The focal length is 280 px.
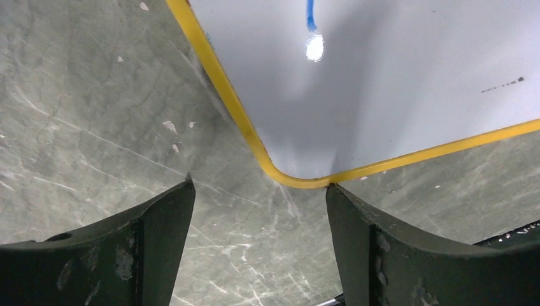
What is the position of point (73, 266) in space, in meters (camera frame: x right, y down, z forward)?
(-0.042, 0.024, 0.059)

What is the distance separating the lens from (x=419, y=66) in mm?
104

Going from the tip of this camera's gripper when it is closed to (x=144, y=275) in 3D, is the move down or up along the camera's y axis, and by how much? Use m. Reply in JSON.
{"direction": "down", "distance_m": 0.023}

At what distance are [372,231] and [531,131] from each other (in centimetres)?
10.4

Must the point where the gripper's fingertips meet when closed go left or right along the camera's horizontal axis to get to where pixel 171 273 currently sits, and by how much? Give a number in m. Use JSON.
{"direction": "left", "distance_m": 0.036}

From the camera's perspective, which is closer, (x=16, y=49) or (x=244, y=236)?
(x=16, y=49)

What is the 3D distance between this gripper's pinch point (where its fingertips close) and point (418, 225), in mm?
113

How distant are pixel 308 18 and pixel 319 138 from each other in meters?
0.05

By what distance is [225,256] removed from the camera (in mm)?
202

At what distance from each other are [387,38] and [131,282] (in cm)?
11.7

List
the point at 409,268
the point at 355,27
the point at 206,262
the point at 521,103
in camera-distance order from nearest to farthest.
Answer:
the point at 409,268 → the point at 355,27 → the point at 521,103 → the point at 206,262

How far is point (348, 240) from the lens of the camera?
0.353 ft

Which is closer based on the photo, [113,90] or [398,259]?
[398,259]

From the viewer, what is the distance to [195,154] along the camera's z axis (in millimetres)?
136

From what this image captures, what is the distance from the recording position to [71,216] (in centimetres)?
16.8

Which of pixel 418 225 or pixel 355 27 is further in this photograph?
pixel 418 225

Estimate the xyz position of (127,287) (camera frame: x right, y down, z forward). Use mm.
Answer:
(-42, 39, 81)

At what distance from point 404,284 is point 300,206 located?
0.10 m

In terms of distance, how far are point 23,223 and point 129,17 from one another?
16.2 centimetres

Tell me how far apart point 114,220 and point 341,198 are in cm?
8.7

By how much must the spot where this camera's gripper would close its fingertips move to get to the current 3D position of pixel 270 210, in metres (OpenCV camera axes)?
(0.007, 0.016, 0.017)

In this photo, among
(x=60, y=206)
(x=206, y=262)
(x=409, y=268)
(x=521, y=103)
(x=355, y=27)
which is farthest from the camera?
(x=206, y=262)

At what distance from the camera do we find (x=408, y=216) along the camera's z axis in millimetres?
173

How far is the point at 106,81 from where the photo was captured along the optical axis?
0.11 m

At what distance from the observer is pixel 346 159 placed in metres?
0.14

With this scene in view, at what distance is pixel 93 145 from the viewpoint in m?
0.13

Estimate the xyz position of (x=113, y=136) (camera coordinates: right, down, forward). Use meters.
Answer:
(-0.073, -0.009, 0.128)
